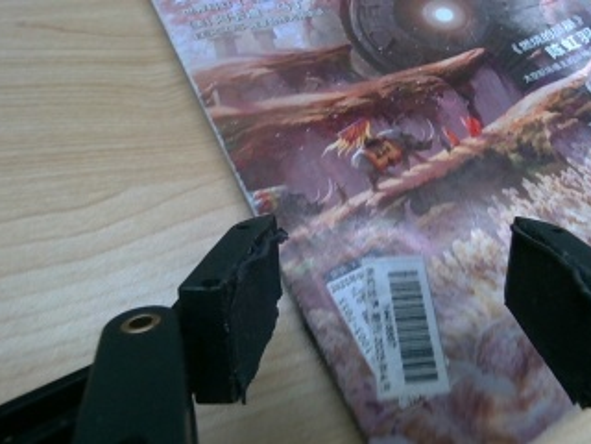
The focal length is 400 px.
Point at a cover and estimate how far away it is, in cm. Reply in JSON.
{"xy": [422, 119], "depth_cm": 16.4}
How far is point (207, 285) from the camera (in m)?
0.067
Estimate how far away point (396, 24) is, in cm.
19.7
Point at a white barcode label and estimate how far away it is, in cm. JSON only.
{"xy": [410, 369], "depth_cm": 11.0}
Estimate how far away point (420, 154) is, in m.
0.154
